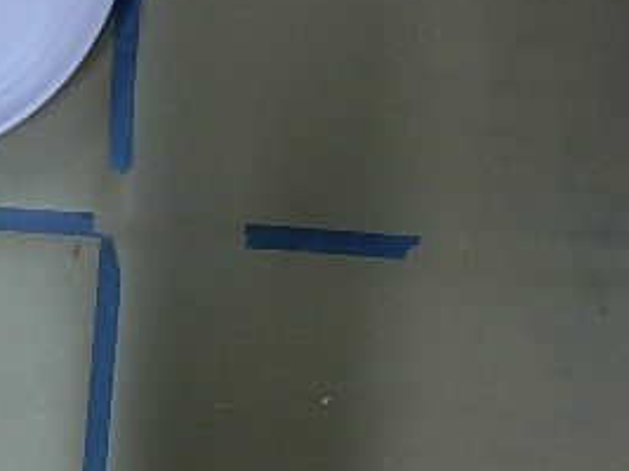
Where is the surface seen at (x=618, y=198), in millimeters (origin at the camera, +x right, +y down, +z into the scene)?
(128, -16, 490)

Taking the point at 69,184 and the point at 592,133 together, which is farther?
the point at 592,133

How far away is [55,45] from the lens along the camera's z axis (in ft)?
1.411

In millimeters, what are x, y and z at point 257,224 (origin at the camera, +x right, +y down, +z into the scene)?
(-24, -5, 466)

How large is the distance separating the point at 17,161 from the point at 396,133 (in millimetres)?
161

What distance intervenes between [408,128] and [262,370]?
12.1 cm

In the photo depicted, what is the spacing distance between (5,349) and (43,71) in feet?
0.395

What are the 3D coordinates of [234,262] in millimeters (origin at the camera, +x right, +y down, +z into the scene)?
(-34, 12, 466)

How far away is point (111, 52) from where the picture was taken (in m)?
0.447

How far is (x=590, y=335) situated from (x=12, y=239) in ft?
0.828

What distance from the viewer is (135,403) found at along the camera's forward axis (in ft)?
1.529

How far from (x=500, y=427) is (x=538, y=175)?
111mm

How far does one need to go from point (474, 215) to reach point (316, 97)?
8.5cm

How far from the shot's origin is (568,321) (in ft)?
1.617

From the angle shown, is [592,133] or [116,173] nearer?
[116,173]

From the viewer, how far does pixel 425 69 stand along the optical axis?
0.470m

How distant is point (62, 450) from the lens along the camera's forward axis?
46.3cm

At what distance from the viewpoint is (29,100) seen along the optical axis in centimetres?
42.8

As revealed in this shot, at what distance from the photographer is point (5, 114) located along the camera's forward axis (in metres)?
0.427

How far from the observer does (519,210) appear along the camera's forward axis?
1.587 ft
